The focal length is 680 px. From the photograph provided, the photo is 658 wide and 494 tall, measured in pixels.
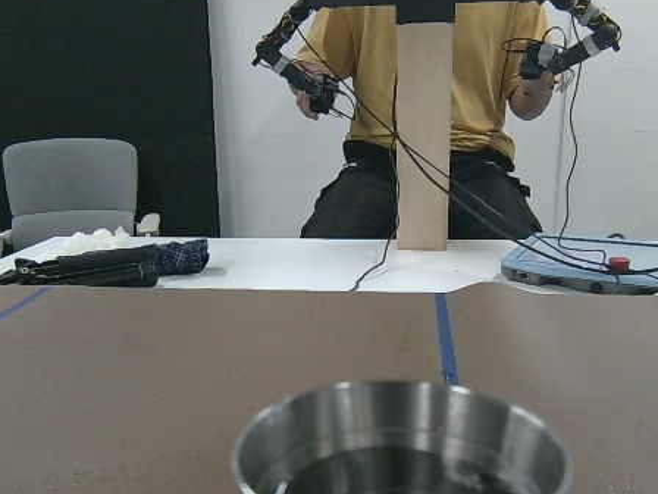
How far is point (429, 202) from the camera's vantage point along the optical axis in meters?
1.242

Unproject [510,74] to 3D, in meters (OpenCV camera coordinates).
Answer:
(0.421, -0.400, 1.614)

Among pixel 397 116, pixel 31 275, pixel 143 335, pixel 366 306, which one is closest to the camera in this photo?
pixel 143 335

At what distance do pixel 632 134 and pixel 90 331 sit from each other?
7.540ft

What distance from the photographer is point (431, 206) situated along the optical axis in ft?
4.080

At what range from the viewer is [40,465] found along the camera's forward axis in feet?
1.216

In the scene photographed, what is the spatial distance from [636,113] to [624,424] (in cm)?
227.9

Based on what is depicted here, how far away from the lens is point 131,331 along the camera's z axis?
1.889 feet

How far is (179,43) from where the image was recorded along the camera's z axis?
7.696 ft

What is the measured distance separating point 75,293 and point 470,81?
45.83 inches

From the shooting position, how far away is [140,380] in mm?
480

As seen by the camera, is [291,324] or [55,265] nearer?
[291,324]

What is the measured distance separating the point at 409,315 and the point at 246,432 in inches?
14.33

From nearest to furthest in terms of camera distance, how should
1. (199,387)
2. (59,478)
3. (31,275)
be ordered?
(59,478)
(199,387)
(31,275)

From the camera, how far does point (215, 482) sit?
0.349 m

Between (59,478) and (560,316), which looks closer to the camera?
(59,478)

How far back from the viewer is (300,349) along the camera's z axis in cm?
53.0

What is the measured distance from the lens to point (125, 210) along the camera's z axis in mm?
2392

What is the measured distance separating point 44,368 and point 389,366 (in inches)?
10.05

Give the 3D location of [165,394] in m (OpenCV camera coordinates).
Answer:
(-0.110, 0.100, 0.455)

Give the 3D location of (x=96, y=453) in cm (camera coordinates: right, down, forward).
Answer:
(-13.2, 11.7, 38.2)

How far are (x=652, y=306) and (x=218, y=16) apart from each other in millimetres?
2147

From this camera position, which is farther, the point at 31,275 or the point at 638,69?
the point at 638,69
